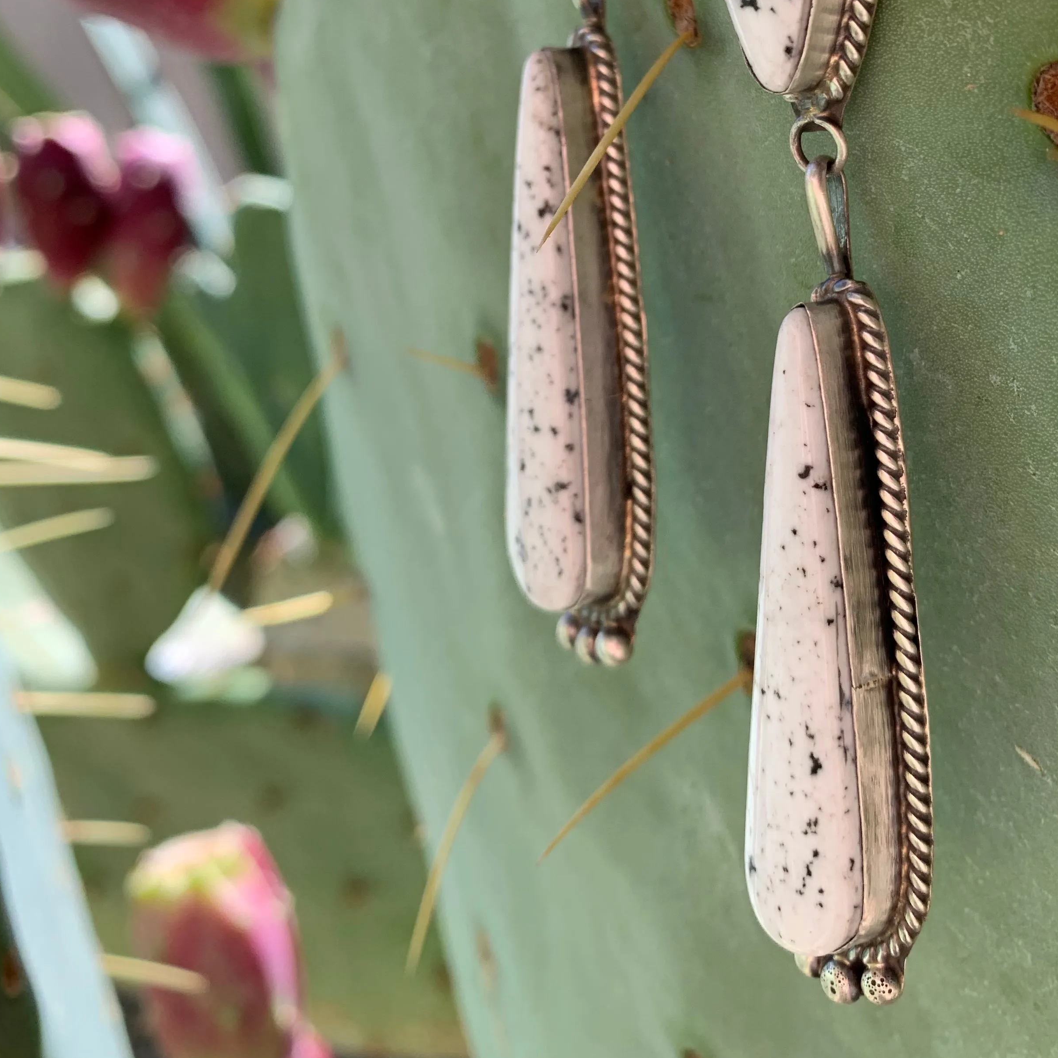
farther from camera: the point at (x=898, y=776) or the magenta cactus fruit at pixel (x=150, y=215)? magenta cactus fruit at pixel (x=150, y=215)
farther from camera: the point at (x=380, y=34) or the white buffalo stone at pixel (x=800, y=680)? point at (x=380, y=34)
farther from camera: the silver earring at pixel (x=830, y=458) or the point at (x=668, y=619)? point at (x=668, y=619)
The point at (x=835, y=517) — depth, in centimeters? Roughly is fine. 14
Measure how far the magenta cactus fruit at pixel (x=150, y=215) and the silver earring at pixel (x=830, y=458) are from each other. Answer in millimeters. 260
